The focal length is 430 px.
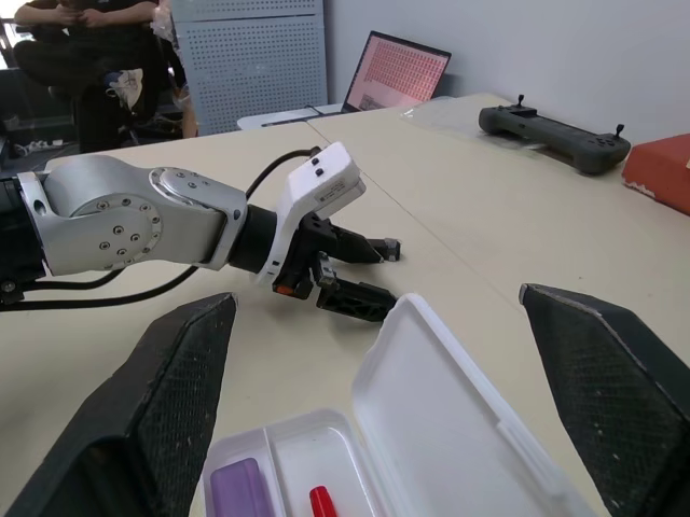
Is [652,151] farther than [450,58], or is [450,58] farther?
[450,58]

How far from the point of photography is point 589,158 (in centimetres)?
54.7

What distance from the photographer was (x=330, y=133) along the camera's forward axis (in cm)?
70.0

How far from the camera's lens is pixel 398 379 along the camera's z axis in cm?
22.3

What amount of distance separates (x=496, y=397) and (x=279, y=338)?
18.9 centimetres

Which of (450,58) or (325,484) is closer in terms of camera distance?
(325,484)

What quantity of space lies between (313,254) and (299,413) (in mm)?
111

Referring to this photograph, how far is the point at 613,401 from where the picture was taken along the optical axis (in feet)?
0.229

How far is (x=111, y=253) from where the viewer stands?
0.248m

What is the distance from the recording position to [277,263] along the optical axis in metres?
0.302

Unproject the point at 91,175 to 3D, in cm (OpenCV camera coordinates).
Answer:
(-14.2, -4.8, 23.8)

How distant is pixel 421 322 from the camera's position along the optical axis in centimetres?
21.0

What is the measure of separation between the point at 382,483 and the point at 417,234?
0.892ft

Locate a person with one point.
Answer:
(93, 43)

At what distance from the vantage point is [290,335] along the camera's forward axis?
32.1 centimetres

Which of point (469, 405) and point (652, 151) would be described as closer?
point (469, 405)

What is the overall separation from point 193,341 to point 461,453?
144 mm

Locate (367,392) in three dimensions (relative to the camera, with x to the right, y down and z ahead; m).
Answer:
(0.016, 0.078, 0.246)
